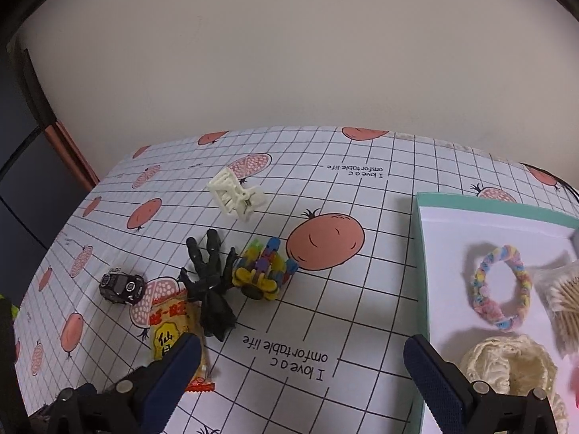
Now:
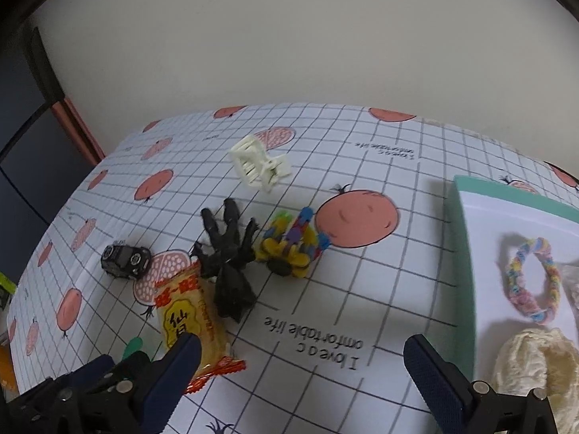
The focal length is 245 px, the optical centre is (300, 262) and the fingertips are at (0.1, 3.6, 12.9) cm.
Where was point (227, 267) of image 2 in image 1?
[211, 292]
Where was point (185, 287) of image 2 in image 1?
[174, 311]
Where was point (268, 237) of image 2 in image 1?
[240, 266]
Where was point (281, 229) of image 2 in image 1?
[252, 259]
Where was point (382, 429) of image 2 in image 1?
[348, 433]
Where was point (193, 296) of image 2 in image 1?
[179, 321]
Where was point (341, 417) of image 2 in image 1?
[311, 422]
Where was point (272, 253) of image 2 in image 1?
[244, 280]
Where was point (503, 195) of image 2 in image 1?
[469, 206]
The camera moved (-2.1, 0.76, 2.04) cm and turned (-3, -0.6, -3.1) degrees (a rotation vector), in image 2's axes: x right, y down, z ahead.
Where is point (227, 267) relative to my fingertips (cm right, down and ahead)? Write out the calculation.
In image 1: (211, 292)
Lens distortion: too large to triangulate
Depth ~ 16.0 cm
Right of the camera = (x - centre x) * depth / focal length = (227 - 300) * 16.0 / 245 = -4.8 cm
Down from the camera = (y - centre y) * depth / focal length = (267 - 262) * 16.0 / 245 = 0.3 cm
From the fingertips = (right, down, depth) - fingertips = (-4.8, 0.3, 16.0) - (0.1, 3.6, 12.9) = (-4.9, -3.3, 3.1) cm
Would the fingertips close on that exact spot? no
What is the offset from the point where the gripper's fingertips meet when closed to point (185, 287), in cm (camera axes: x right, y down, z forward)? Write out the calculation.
In image 1: (174, 311)
Lens distortion: too large to triangulate
Depth ~ 15.8 cm
Right of the camera ~ -8.1 cm
Down from the camera ~ 1.7 cm
From the fingertips = (right, down, depth) - fingertips = (-8.1, 1.7, 15.8) - (0.1, 3.6, 12.9) = (-8.2, -1.9, 2.9) cm
Would the fingertips close on that exact spot? no
